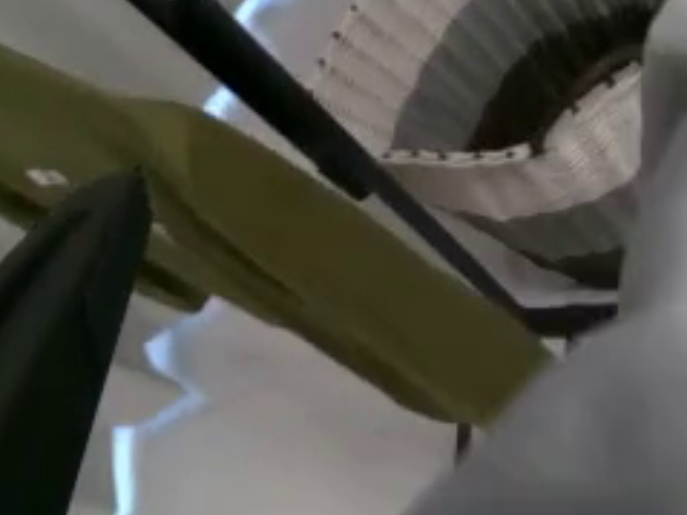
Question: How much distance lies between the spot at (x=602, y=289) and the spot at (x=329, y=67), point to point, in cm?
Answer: about 47.6 cm

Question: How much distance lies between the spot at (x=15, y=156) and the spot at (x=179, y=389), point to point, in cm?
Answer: about 101.0 cm

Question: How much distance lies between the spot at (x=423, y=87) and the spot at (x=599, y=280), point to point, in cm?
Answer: about 33.5 cm

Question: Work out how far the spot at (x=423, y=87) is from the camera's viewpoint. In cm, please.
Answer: about 111.4 cm

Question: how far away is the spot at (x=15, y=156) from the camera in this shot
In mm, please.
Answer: about 555 mm

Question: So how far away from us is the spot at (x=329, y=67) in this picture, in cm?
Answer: about 100.4 cm

